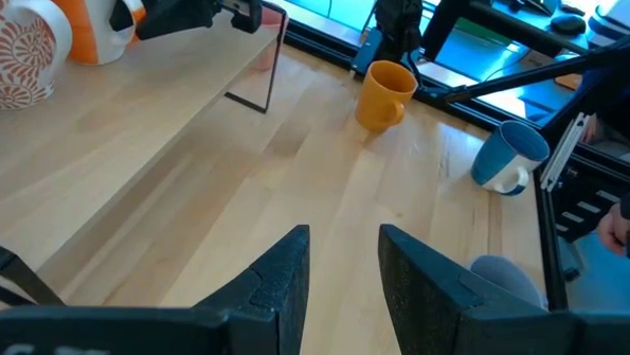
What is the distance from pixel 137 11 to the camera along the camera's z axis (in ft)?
1.04

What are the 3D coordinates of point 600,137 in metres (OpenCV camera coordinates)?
(1.199, -0.169, 1.433)

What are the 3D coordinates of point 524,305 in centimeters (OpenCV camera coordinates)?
(3.7, 2.3, 6.0)

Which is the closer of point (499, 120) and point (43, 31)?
point (43, 31)

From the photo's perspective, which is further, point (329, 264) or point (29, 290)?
point (329, 264)

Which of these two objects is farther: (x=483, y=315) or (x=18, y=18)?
(x=18, y=18)

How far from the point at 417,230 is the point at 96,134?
43.2 cm

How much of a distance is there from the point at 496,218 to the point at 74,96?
0.62m

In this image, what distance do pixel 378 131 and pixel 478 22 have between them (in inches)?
27.44

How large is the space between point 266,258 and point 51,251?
0.23 m

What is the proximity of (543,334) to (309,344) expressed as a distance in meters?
0.38

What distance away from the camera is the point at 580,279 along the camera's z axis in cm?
175.8

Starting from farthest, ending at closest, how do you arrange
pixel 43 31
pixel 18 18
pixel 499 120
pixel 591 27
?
pixel 591 27 > pixel 499 120 > pixel 43 31 > pixel 18 18

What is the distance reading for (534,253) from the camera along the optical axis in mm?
556

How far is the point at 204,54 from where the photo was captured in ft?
1.37

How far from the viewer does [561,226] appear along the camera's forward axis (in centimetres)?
83.8

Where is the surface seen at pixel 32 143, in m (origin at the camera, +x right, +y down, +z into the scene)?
(-0.238, -0.029, 0.282)

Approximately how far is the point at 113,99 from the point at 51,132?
0.07 metres

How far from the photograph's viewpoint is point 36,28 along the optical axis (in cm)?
26.5

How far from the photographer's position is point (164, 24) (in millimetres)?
328

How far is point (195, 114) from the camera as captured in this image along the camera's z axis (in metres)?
0.35

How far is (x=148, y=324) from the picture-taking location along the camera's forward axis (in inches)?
1.37

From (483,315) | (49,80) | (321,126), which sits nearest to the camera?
(483,315)
